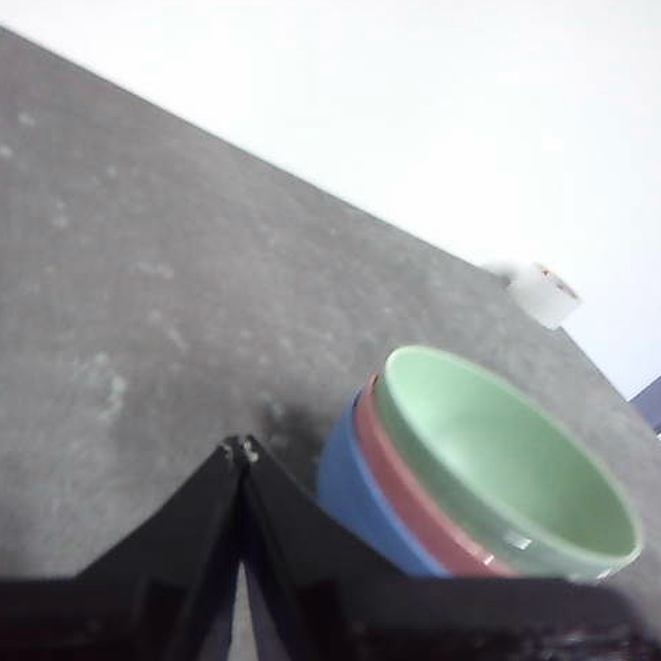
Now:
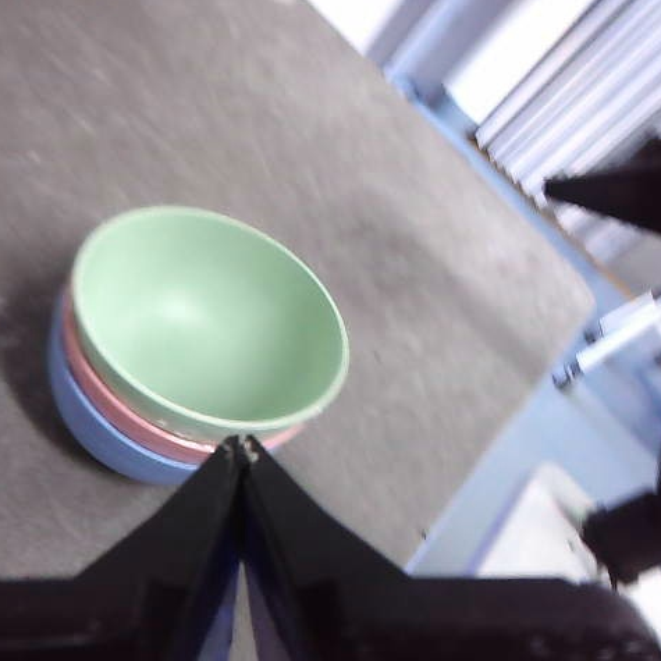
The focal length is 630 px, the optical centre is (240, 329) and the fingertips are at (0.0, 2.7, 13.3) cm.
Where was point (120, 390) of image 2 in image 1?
[411, 459]
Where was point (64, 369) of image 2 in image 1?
[351, 440]
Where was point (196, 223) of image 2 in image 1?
[476, 379]
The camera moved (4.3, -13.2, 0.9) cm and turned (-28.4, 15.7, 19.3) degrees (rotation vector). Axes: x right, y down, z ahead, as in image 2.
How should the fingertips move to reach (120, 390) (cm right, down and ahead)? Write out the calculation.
Match in image 1: (411, 459)
Lens distortion: small
Without the rotation = (411, 459) rotated by (28.4, -15.7, -19.3) degrees = (216, 109)
Shift in y = 109 − 390 = -281 px
Pixels from centre = 109 − 329 = -220 px
Depth = (focal length × move down − pixels from centre × move ahead) ÷ shift = (630 × (-13.2) − (-220) × 0.9) ÷ (-281) = (-8316 − (-198)) ÷ (-281) = -8118 ÷ (-281) = 28.9 cm
Right of the camera = (x − centre x) × depth ÷ focal length = (120 − 240) × 28.9 ÷ 630 = -5.5 cm
Down from the camera = (y − centre y) × depth ÷ focal length = (390 − 329) × 28.9 ÷ 630 = 2.8 cm
From the fingertips = (right, down, depth) − fingertips = (-5.5, 2.8, 28.9) − (0.0, 2.7, 13.3) = (-5.5, 0.1, 15.6) cm
Between the fingers? no
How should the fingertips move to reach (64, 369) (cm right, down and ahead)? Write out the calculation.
Match in image 1: (351, 440)
Lens distortion: small
Without the rotation = (351, 440) rotated by (28.4, -15.7, -19.3) degrees = (154, 109)
Shift in y = 109 − 369 = -260 px
Pixels from centre = 109 − 329 = -220 px
Depth = (focal length × move down − pixels from centre × move ahead) ÷ shift = (630 × (-13.2) − (-220) × 0.9) ÷ (-260) = (-8316 − (-198)) ÷ (-260) = -8118 ÷ (-260) = 31.2 cm
Right of the camera = (x − centre x) × depth ÷ focal length = (64 − 240) × 31.2 ÷ 630 = -8.7 cm
Down from the camera = (y − centre y) × depth ÷ focal length = (369 − 329) × 31.2 ÷ 630 = 2.0 cm
From the fingertips = (right, down, depth) − fingertips = (-8.7, 2.0, 31.2) − (0.0, 2.7, 13.3) = (-8.7, -0.7, 17.9) cm
Between the fingers? no
